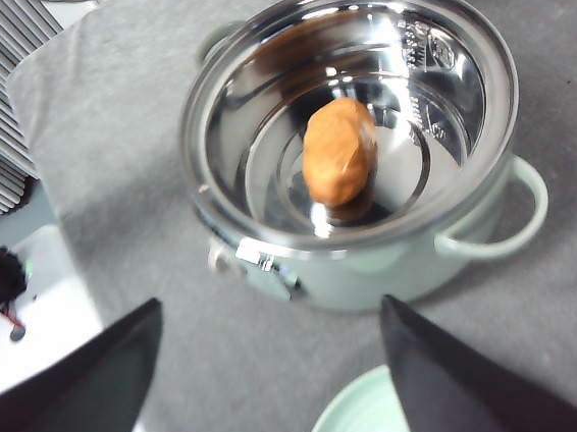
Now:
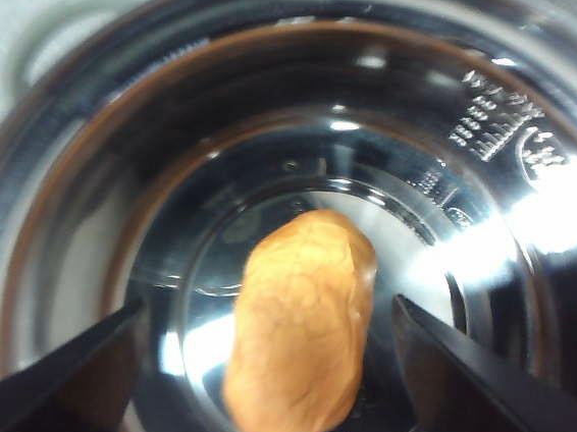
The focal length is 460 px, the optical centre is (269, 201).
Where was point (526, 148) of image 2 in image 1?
[433, 49]
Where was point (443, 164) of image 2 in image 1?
[411, 78]
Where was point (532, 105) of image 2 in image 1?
[428, 27]
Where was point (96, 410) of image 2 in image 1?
on the gripper
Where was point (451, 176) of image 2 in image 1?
[416, 83]
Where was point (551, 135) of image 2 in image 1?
[439, 37]
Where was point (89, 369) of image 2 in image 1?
on the gripper
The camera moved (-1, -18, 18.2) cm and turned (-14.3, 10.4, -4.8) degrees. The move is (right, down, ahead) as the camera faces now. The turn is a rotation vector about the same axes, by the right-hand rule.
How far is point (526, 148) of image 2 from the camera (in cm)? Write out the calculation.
Same point in image 1: (433, 49)
Lens distortion: small
With the camera's turn undone = (433, 49) rotated by (14.3, -10.4, 4.8) degrees = (375, -68)
Parallax in y = -68 - 148 = -216 px
Pixels from centre = -68 - 201 = -269 px
Depth = (focal length * move down - pixels from centre * move ahead) / parallax = (460 * (-18) - (-269) * 18.2) / (-216) = (-8280 - (-4895.8)) / (-216) = -3384.2 / (-216) = 15.7 cm
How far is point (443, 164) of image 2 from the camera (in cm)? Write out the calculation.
Same point in image 1: (411, 78)
Lens distortion: small
With the camera's turn undone = (411, 78) rotated by (14.3, -10.4, 4.8) degrees = (348, -38)
Parallax in y = -38 - 164 = -202 px
Pixels from centre = -38 - 201 = -239 px
Depth = (focal length * move down - pixels from centre * move ahead) / parallax = (460 * (-18) - (-239) * 18.2) / (-202) = (-8280 - (-4349.8)) / (-202) = -3930.2 / (-202) = 19.5 cm
